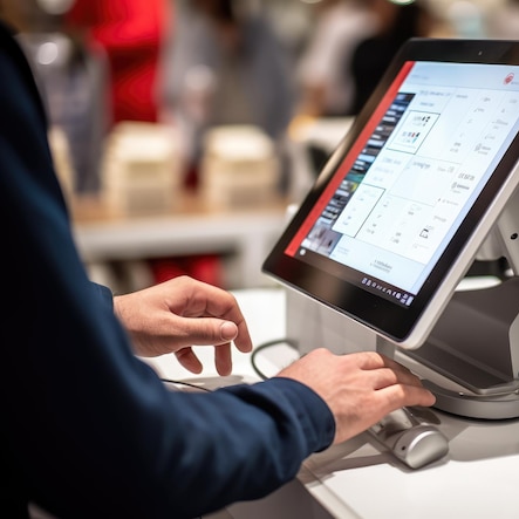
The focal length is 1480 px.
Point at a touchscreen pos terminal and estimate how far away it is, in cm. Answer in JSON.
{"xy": [443, 222], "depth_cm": 138.0}
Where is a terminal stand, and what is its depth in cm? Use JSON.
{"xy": [483, 316], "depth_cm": 147.2}
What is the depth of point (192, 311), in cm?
154.6
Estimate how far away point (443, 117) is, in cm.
145.2
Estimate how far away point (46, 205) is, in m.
1.119
